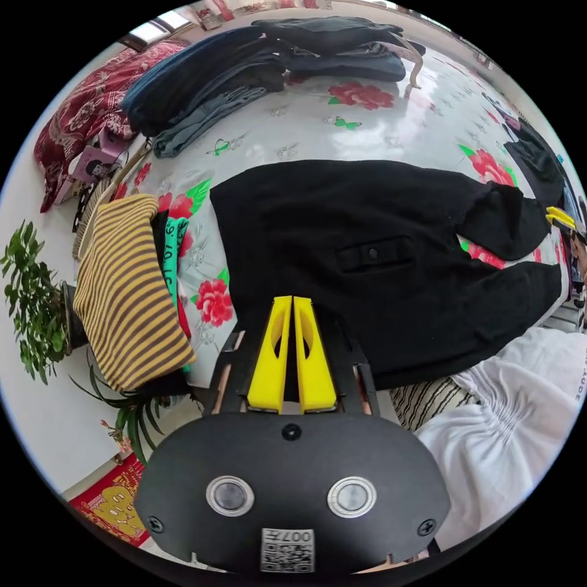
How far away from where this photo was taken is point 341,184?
240mm

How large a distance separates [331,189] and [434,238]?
18.9cm

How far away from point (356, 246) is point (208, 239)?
0.278 m

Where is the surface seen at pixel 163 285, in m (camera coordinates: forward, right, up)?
(0.238, -0.222, 0.022)

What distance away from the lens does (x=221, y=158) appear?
29.1cm

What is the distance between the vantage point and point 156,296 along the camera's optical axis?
8.49 inches

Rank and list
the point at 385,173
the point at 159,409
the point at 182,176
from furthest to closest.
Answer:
the point at 159,409, the point at 182,176, the point at 385,173

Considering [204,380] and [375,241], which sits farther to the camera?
[204,380]

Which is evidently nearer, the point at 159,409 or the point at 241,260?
the point at 241,260

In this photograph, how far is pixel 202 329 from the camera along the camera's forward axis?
1.048 feet

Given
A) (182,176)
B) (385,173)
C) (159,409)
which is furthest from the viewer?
(159,409)

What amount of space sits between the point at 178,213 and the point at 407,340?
20.95 inches

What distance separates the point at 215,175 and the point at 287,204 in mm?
201

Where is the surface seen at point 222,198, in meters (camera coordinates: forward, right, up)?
(0.280, -0.141, 0.192)

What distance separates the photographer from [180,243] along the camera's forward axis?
31.0cm

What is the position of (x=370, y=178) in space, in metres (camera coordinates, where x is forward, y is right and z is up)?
(0.227, 0.124, 0.197)

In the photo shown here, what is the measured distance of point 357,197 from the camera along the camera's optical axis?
237 millimetres

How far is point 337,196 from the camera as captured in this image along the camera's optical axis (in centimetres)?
24.2

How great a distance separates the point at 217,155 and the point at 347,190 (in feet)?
1.034

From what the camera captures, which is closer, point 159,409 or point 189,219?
point 189,219

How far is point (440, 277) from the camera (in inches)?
8.90

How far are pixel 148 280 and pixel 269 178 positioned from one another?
0.859 ft

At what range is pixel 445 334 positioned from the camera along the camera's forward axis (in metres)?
0.228
